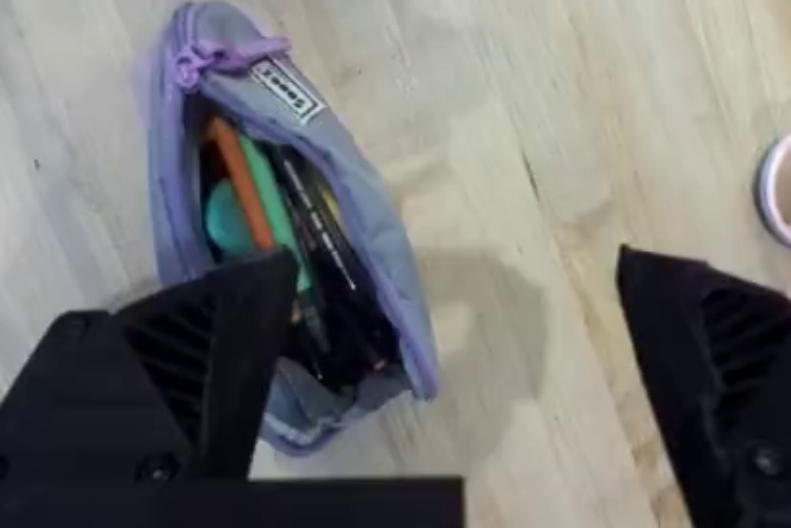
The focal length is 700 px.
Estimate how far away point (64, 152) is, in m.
0.355
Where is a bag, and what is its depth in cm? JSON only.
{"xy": [225, 64], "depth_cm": 29.4}
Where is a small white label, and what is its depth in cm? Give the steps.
Position in the image: (267, 72)
Edges: (258, 62), (314, 115)
Size in pixels = √((314 − 258)² + (115 − 62)²) = 77 px
Actual size ≈ 3.5 cm
Distance = focal length × actual size / size in pixels = 700 × 3.5 / 77 = 31.8 cm
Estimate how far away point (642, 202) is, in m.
0.436
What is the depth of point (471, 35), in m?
0.409
